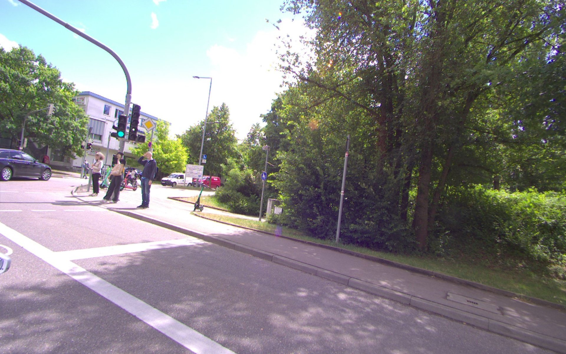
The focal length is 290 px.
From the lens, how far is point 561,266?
8761mm

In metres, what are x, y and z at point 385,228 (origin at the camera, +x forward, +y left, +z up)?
(8.45, -2.94, -1.21)

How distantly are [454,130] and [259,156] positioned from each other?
20461 millimetres

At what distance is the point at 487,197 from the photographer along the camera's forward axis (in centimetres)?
1171

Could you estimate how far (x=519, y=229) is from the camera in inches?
400

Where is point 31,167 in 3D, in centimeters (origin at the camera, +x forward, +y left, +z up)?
(1502, 1304, 87)

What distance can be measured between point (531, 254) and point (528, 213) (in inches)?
73.5

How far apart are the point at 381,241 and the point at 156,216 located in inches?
259

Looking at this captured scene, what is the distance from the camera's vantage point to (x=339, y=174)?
920 cm

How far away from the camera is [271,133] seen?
25.1m

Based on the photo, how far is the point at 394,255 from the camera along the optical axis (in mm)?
8108

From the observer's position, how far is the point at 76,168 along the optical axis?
1561 inches

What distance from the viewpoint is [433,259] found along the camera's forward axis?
8779mm

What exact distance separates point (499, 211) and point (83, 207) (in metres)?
14.4

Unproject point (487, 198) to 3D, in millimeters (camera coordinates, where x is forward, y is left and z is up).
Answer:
(11906, -8309, -558)

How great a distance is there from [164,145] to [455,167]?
44868 mm

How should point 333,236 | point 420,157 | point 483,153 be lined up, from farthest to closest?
point 483,153 → point 420,157 → point 333,236

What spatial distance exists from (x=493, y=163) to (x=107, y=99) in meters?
46.4

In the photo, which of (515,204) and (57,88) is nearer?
(515,204)

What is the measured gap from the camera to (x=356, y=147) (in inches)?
362

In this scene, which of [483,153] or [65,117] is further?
[65,117]

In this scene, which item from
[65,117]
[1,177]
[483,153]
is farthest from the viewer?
[65,117]

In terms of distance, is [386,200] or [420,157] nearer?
[386,200]
